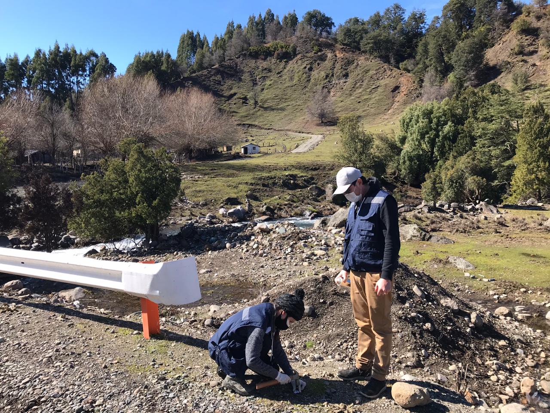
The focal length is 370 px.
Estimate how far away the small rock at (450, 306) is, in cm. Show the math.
Edge pixels: (440, 299), (458, 310)
Real size ≈ 40.2 cm
Size in pixels = √((458 - 440)² + (310 - 299)²) = 21 px
Distance from the camera = focal length × real size / size in pixels = 370 × 40.2 / 21 = 708.3 cm
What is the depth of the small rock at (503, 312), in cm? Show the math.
Edge pixels: (494, 312), (511, 313)
Real size ≈ 38.1 cm
Size in pixels = √((511 - 494)² + (313 - 312)²) = 17 px
Distance from the camera = focal length × real size / size in pixels = 370 × 38.1 / 17 = 829.2 cm
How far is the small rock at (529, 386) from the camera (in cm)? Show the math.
Edge pixels: (528, 376), (528, 394)
Real size ≈ 24.1 cm
Size in pixels = 394 - 376 = 18 px
Distance from the camera = focal length × real size / size in pixels = 370 × 24.1 / 18 = 495.4 cm
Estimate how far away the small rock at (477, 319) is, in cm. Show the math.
Edge pixels: (476, 311), (476, 328)
Real size ≈ 29.9 cm
Size in pixels = 328 - 311 = 17 px
Distance from the camera = focal length × real size / size in pixels = 370 × 29.9 / 17 = 650.8 cm
